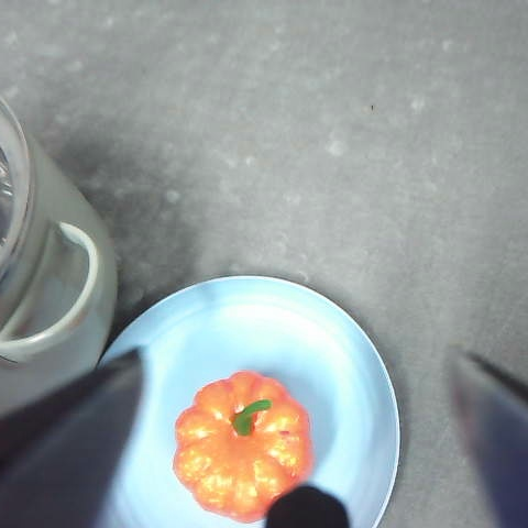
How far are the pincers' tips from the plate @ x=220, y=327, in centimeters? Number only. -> 23.0
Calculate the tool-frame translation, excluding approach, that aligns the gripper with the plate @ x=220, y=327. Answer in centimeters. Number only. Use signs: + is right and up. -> (-5.6, -10.0)
